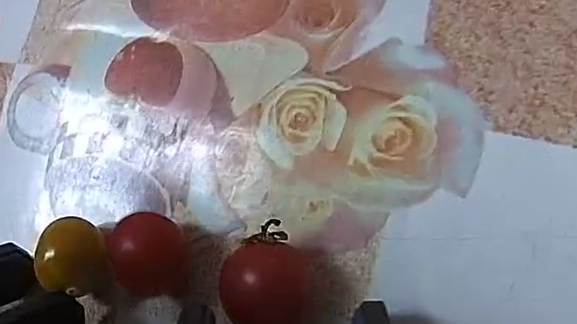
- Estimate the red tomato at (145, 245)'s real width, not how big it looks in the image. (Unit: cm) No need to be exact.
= 2
